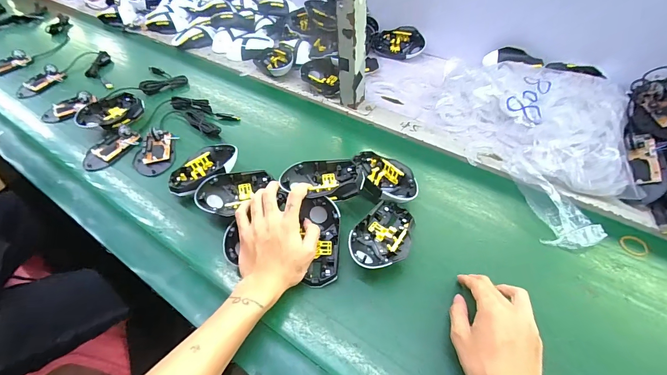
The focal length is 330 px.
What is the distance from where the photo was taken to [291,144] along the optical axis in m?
0.65

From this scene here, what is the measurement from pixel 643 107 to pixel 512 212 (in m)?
0.26

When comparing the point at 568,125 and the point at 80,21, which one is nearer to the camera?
the point at 568,125

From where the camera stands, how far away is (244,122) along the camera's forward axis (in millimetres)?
663

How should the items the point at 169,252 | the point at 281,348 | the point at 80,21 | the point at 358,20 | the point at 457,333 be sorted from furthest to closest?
1. the point at 80,21
2. the point at 358,20
3. the point at 169,252
4. the point at 281,348
5. the point at 457,333

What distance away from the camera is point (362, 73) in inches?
24.28

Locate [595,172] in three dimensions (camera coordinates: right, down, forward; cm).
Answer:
(37.8, -2.1, 47.8)

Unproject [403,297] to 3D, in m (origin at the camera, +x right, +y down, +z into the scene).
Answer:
(0.092, 0.145, 0.434)

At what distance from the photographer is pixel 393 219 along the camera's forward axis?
48.4 centimetres

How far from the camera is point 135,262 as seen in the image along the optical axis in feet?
1.55

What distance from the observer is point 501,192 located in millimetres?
522

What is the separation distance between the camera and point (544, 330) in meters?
0.51

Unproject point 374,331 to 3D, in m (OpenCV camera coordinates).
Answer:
(0.049, 0.175, 0.401)

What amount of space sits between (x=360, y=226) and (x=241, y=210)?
0.16m

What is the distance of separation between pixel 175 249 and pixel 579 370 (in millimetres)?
608

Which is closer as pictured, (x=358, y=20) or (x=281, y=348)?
(x=281, y=348)

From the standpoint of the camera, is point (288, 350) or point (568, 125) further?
point (568, 125)

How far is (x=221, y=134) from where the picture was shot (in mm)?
637

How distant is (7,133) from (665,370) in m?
1.12

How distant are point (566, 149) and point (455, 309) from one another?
309 millimetres

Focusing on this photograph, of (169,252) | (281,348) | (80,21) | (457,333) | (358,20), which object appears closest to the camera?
(457,333)

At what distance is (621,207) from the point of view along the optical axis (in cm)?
48.6

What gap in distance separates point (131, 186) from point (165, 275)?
0.650 ft
